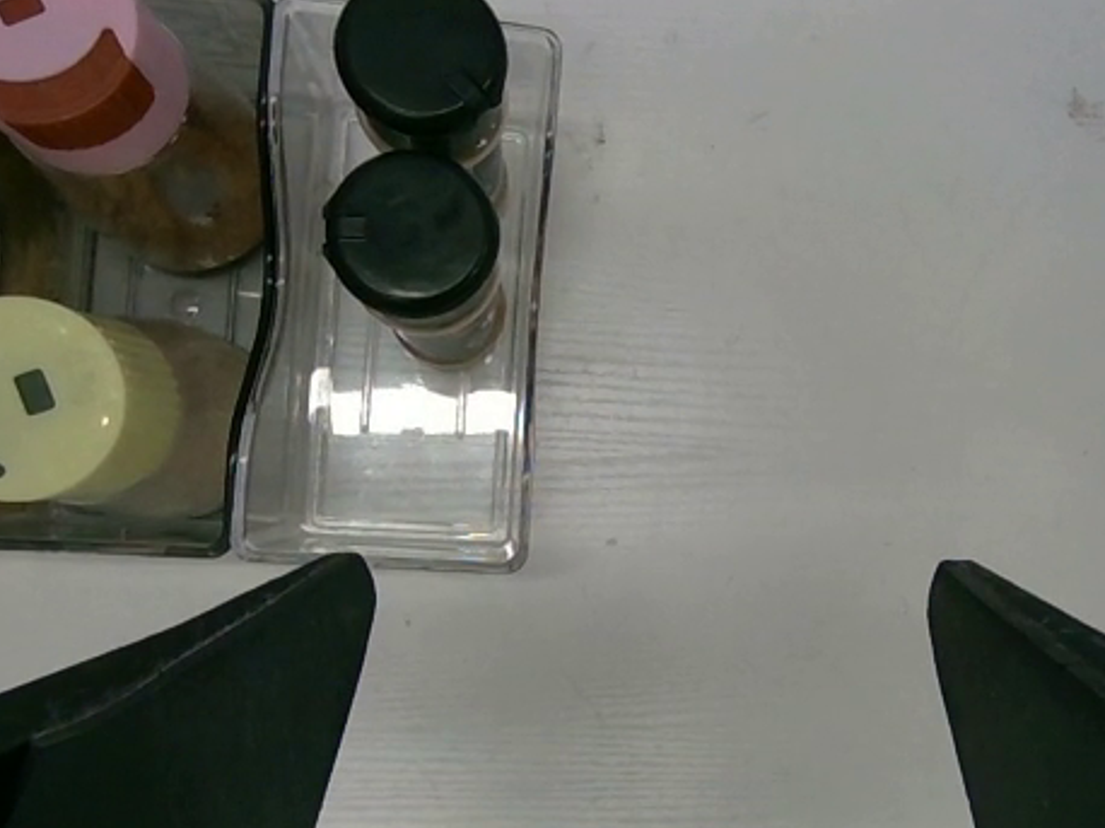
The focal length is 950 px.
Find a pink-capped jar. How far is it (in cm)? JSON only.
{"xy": [44, 42], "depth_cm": 21.0}
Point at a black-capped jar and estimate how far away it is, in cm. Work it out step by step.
Location: (418, 42)
Opposite edges: (342, 81), (504, 85)
Apparent size = sqrt((504 - 342)**2 + (85 - 81)**2) = 162 px
Actual size ~ 3.7 cm
Distance from the camera = focal length * actual size / apparent size = 950 * 3.7 / 162 = 21.7 cm
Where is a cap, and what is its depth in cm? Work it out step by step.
Location: (49, 399)
Opposite edges: (51, 302), (51, 498)
Apparent size = 498 - 302 = 196 px
Actual size ~ 4.4 cm
Distance from the camera = focal length * actual size / apparent size = 950 * 4.4 / 196 = 21.3 cm
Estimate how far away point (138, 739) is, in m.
0.089
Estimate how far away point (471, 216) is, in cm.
22.5
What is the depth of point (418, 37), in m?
0.222
